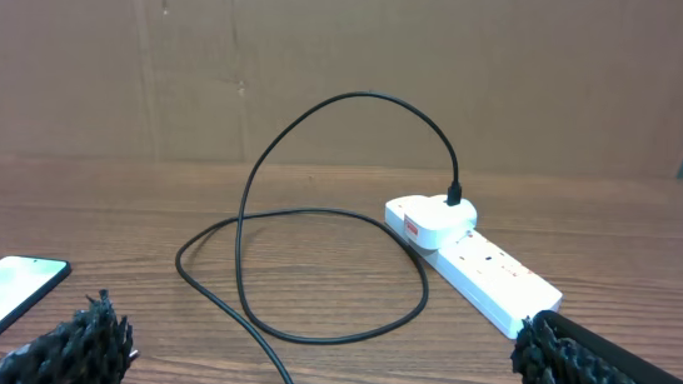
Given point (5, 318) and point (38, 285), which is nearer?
point (5, 318)

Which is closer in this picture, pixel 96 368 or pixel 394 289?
pixel 96 368

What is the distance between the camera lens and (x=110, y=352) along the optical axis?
3.40 inches

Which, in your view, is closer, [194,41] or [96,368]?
[96,368]

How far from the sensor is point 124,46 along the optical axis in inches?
22.61

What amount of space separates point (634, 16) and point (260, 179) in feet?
1.779

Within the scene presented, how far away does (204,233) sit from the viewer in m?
0.455

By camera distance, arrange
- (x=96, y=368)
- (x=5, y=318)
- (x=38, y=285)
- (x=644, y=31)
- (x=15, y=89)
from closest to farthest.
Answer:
1. (x=96, y=368)
2. (x=5, y=318)
3. (x=38, y=285)
4. (x=644, y=31)
5. (x=15, y=89)

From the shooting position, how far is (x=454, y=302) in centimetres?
36.7

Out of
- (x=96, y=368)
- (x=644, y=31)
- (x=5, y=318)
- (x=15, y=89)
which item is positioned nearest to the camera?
(x=96, y=368)

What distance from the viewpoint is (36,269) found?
38.1cm

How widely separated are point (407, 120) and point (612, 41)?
0.943 ft

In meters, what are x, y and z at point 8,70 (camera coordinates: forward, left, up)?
(0.598, 0.509, 0.185)

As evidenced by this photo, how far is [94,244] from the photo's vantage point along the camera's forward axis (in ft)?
1.420

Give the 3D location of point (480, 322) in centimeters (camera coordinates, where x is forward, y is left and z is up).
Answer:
(34.6, -11.7, -10.9)

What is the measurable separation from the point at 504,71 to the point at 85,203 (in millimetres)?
588

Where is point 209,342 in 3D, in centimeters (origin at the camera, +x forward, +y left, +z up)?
(32.1, 10.4, -11.9)

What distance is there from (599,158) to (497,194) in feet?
0.629

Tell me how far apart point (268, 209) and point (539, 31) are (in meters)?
0.428

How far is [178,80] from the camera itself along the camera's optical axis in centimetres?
59.1

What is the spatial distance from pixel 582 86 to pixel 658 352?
1.234ft

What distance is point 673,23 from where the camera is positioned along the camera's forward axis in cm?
52.4

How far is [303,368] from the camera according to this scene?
0.989 feet
